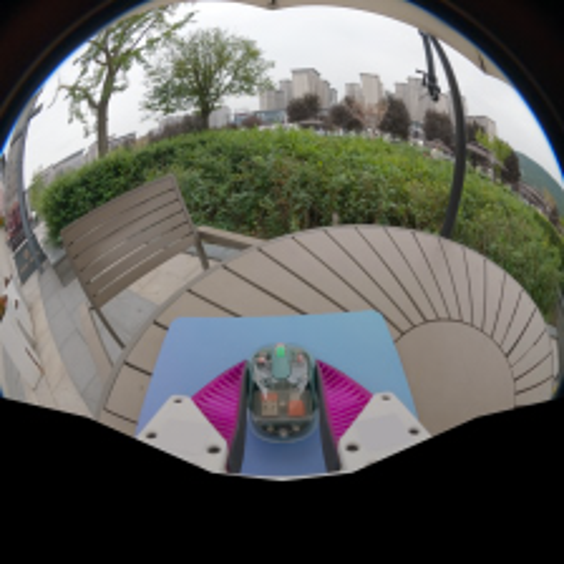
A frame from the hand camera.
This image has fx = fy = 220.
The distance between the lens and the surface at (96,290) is 496 millimeters.
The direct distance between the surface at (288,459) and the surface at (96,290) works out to 694 millimeters.
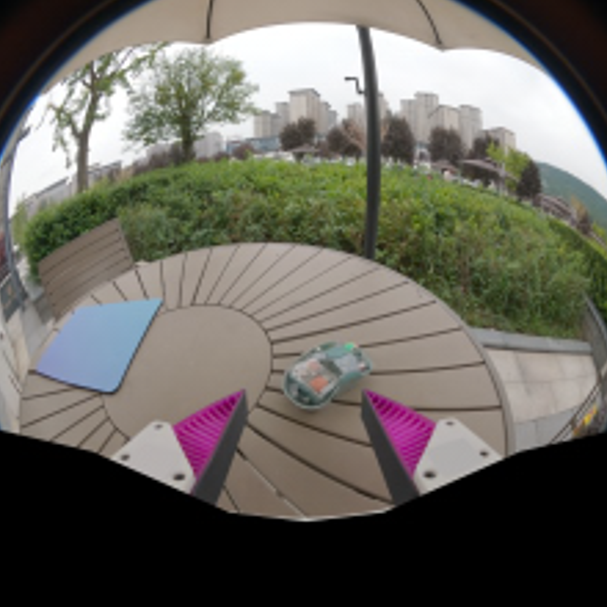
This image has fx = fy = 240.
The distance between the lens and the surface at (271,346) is 291 millimeters.
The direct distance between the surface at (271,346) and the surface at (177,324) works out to 154 millimeters.
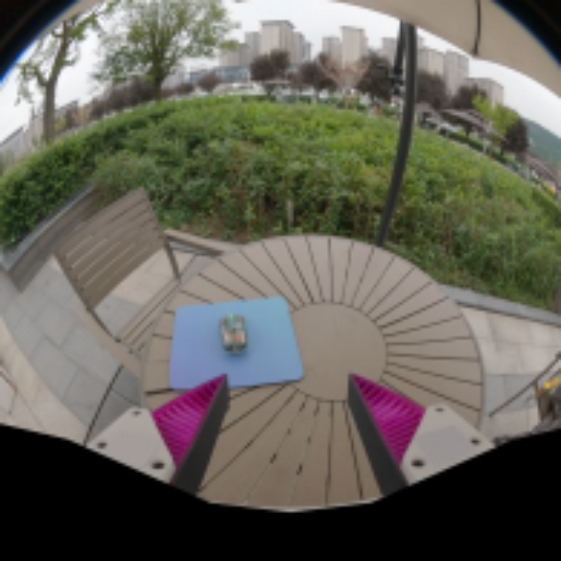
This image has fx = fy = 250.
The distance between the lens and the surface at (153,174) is 1978 millimeters.
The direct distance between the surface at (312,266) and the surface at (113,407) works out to 1285 millimeters.
